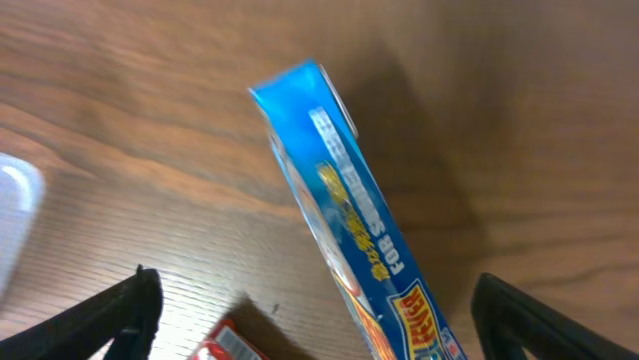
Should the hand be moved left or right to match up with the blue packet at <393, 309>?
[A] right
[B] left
A
